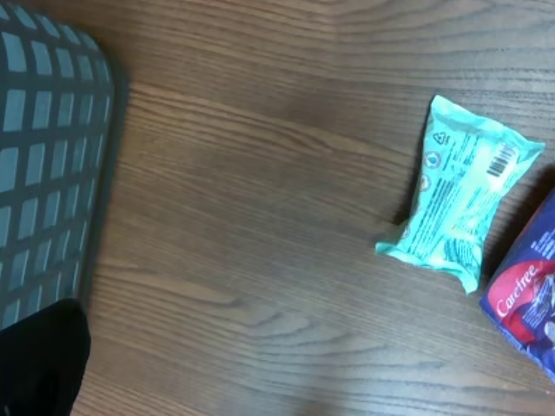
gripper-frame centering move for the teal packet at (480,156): 116 mm right and 65 mm down
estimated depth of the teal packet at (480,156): 326 mm
